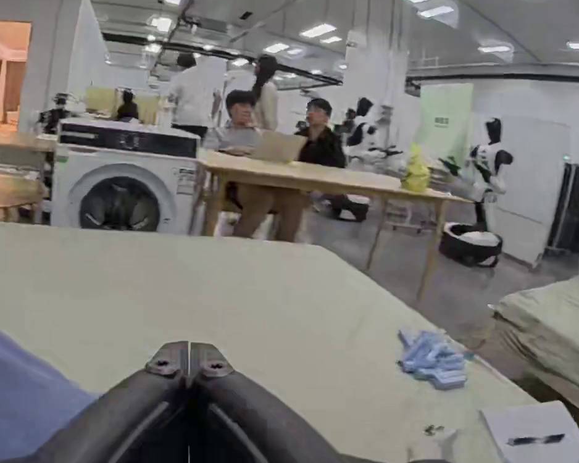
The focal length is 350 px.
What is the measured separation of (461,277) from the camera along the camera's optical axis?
3.182 meters

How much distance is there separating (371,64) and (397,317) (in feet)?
21.486

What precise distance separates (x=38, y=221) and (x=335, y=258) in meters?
1.366

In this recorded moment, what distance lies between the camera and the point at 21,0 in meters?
3.783

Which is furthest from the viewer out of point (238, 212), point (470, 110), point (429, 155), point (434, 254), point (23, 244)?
point (429, 155)

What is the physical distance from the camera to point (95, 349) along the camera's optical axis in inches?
16.65

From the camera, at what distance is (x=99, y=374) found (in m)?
0.381

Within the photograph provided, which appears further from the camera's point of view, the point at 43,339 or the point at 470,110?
the point at 470,110

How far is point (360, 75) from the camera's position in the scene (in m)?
6.366

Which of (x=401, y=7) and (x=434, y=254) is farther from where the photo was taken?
(x=401, y=7)

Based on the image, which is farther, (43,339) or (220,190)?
(220,190)

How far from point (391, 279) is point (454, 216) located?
2.137 meters

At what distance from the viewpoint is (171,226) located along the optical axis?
1432mm

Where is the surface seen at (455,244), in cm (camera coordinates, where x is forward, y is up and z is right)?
(359.1, -17.4, 179.9)

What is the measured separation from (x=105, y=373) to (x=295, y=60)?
30.592 ft

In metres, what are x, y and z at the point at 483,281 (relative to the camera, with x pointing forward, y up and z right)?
(3.192, -0.517, 1.931)

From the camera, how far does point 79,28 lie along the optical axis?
15.447ft

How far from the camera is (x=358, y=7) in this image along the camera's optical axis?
6.099m

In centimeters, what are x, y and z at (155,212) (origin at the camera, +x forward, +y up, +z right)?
(140.6, 7.5, -56.1)

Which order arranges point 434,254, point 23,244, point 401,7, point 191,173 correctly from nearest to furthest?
point 23,244
point 191,173
point 434,254
point 401,7

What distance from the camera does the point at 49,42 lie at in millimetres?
4325

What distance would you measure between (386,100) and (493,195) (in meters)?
3.654

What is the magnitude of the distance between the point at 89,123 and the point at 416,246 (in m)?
3.694
